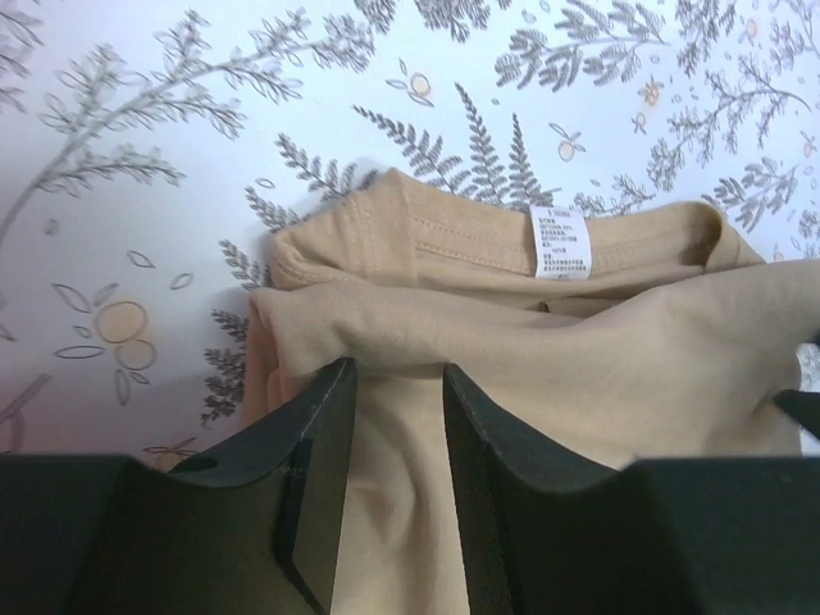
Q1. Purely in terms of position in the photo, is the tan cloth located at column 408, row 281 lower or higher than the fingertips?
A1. higher

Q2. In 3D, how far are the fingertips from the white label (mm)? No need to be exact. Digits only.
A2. 99

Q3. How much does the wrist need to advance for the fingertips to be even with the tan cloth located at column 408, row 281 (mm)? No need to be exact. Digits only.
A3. 35

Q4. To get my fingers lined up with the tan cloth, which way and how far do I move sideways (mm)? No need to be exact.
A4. 4 right

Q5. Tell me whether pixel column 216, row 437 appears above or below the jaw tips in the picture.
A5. below

